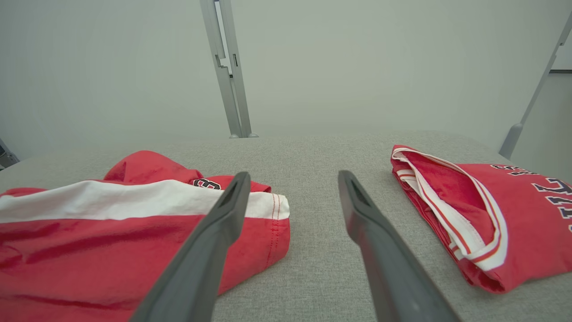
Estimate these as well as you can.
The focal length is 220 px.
### Please tell me the depth of the spot at (493, 209) as seen from the camera. Roughly is fine.
It's about 9 in away.

### Compare the spot at (284, 162) with the spot at (128, 60): which one is closer to the camera?
That's the spot at (284, 162).

### I need to know: is the spot at (274, 41) over 30 in from the camera? Write 1 for yes and 0 for no.
0

### From this vantage point, how far off is the spot at (205, 25)? Roughly is fine.
It's 24 in away.

### What depth would a depth sensor at the camera report for the spot at (154, 58)? Roughly is fine.
26 in, roughly.

